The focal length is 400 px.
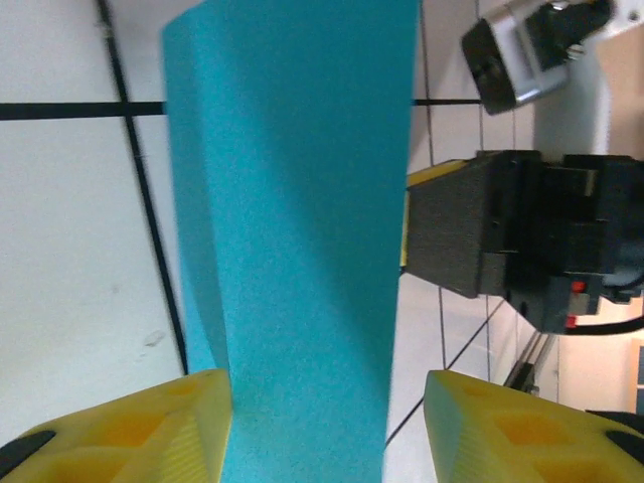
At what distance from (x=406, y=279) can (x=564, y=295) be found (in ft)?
0.368

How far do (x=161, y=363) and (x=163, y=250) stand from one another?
0.037 meters

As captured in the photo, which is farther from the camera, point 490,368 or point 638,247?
point 490,368

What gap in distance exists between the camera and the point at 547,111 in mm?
182

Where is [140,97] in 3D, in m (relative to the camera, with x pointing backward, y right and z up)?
(-0.118, -0.054, 0.044)

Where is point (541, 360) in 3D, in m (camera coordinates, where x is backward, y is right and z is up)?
(-0.573, 0.322, -0.170)

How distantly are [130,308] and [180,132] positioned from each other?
56mm

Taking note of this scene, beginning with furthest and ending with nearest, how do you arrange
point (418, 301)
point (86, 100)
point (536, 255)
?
point (418, 301)
point (536, 255)
point (86, 100)

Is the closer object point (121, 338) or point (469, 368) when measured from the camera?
point (121, 338)

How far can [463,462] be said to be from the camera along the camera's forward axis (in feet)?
0.235

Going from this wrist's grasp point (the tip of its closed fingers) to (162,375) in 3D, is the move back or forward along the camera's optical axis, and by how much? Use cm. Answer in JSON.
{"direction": "forward", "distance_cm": 3.6}

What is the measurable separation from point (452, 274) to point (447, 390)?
101 mm

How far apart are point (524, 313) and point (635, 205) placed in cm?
5.9

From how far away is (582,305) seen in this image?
149 mm

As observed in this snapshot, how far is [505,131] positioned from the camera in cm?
38.8

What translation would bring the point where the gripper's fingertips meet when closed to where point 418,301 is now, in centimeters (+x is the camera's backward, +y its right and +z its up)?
(-17.2, 6.4, -0.4)

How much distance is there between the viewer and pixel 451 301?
310mm

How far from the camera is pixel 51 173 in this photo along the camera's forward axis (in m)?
0.102

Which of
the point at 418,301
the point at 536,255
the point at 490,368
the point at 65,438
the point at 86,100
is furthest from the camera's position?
the point at 490,368

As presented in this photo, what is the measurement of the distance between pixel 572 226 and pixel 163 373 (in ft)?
0.488

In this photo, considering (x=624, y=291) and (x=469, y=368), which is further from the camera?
(x=469, y=368)

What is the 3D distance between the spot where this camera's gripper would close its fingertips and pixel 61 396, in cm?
7.4

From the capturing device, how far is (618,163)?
0.135 m

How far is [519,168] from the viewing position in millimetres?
165

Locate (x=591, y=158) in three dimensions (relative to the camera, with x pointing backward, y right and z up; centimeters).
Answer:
(-14.5, 10.0, 3.1)

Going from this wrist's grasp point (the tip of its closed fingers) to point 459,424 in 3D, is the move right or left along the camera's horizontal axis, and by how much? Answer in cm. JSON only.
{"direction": "right", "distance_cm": 2.4}

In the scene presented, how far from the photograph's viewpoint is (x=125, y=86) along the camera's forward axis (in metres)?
0.115
